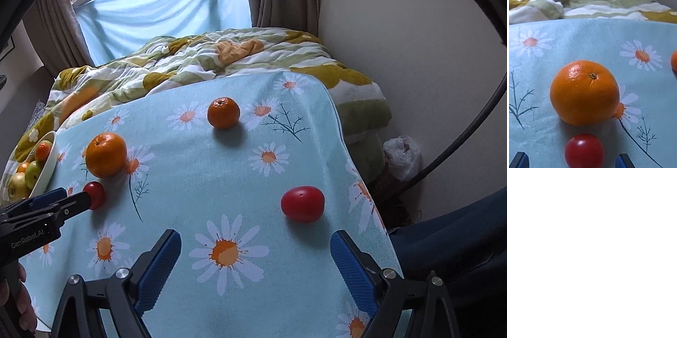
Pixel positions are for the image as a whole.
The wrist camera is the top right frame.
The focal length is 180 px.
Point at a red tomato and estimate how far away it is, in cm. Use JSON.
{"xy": [584, 154], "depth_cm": 12.5}
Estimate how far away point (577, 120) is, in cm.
13.8
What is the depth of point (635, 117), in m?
0.172
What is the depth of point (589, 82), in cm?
13.1
